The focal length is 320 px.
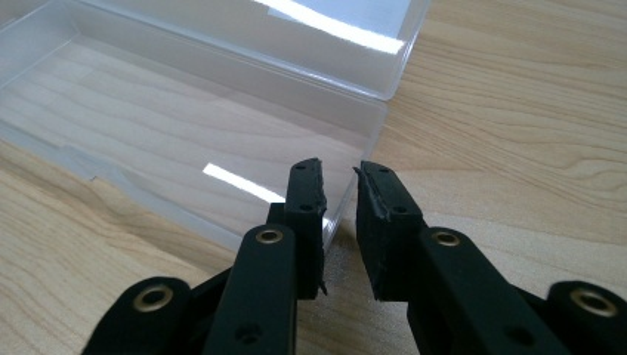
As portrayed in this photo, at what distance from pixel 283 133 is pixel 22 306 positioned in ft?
0.345

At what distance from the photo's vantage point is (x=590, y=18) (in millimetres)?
192

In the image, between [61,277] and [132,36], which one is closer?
[61,277]

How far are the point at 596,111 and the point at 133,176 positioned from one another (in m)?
0.208

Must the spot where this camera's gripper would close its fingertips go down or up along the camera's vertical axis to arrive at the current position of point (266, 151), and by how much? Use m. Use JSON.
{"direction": "up", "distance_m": 0.019}

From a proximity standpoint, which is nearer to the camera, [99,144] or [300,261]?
[300,261]

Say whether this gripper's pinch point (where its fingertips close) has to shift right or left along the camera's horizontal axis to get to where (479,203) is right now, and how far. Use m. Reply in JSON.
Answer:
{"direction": "right", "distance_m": 0.055}

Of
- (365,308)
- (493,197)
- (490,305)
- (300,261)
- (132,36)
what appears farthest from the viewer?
(132,36)

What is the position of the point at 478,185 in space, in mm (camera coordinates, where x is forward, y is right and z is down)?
(126, 66, 3)

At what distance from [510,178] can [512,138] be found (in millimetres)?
22

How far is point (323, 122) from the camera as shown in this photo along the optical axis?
141 millimetres

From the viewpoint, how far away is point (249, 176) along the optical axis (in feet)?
0.412

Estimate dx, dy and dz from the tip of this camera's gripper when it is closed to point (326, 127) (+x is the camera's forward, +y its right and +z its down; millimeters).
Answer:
(27, -3, -30)

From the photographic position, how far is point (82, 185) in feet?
0.402

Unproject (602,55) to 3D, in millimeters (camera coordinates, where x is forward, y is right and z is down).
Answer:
(174, 158, -67)

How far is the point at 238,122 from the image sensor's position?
140 millimetres

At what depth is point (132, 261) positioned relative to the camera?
10.8cm

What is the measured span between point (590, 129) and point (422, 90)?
0.251 ft

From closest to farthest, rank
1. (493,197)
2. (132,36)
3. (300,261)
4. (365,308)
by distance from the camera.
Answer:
(300,261) → (365,308) → (493,197) → (132,36)

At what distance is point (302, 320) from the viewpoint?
0.325ft

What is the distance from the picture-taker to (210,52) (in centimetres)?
14.6

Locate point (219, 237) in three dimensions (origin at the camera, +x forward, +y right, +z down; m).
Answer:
(0.112, -0.032, 0.021)

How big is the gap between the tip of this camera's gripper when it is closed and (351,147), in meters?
0.032

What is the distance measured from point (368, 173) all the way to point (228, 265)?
56 mm

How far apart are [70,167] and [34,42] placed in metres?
0.080

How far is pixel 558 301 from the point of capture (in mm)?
56

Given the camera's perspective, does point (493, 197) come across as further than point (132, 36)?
No
